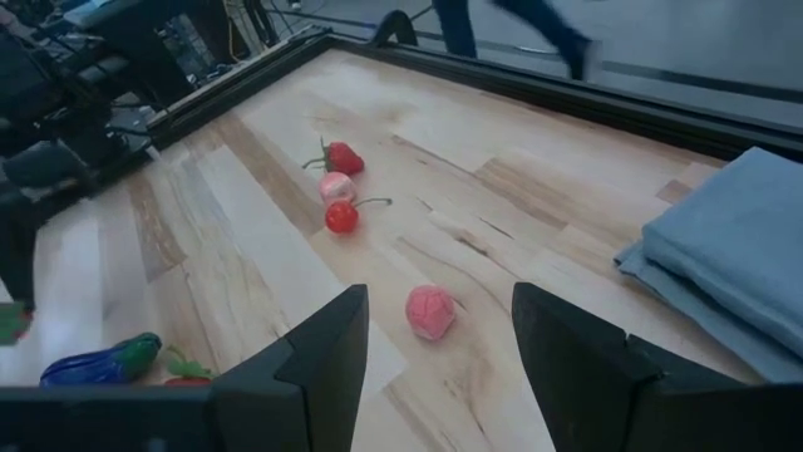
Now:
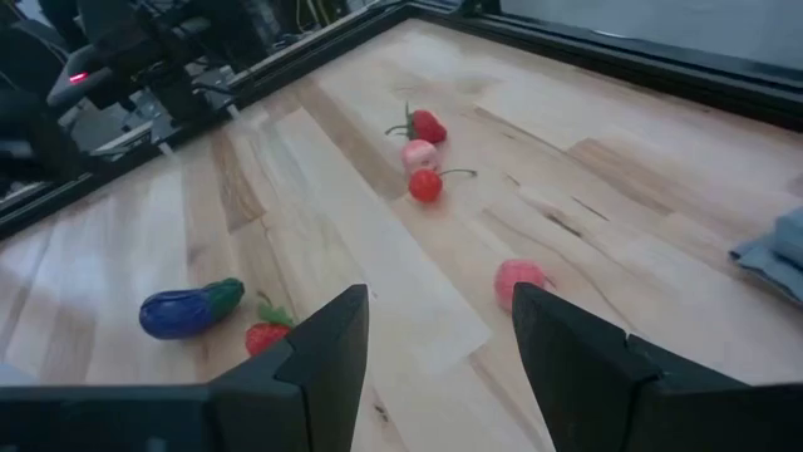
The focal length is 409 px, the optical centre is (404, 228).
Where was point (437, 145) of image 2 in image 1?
[353, 175]
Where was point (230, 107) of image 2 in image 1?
[149, 148]
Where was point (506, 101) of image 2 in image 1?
[419, 127]
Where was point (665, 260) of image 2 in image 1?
[561, 272]
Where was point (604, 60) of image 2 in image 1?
[504, 84]
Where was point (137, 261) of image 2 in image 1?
[46, 324]
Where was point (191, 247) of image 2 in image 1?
[107, 302]
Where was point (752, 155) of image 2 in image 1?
[630, 166]
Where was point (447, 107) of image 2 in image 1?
[365, 136]
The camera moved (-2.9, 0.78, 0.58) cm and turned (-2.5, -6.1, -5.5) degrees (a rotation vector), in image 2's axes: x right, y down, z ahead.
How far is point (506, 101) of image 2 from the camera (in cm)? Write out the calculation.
Match in image 1: (419, 127)
Lens distortion: small
With the camera's turn undone = (419, 127) rotated by (2.5, 6.1, 5.5) degrees = (474, 111)
Parallax in x = 474 - 506 = -32 px
Pixels from centre = 474 - 404 = 70 px
Depth = (focal length × move right - pixels from centre × move ahead) / parallax = (409 × (-2.9) - 70 × 0.58) / (-32) = (-1186.1 - 40.6) / (-32) = -1226.7 / (-32) = 38.3 cm
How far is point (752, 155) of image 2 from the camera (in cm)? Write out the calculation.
Match in image 1: (630, 166)
Lens distortion: small
With the camera's turn undone = (630, 166) rotated by (2.5, 6.1, 5.5) degrees = (699, 169)
Parallax in x = 699 - 752 = -53 px
Pixels from centre = 699 - 404 = 295 px
Depth = (focal length × move right - pixels from centre × move ahead) / parallax = (409 × (-2.9) - 295 × 0.58) / (-53) = (-1186.1 - 171.1) / (-53) = -1357.2 / (-53) = 25.6 cm
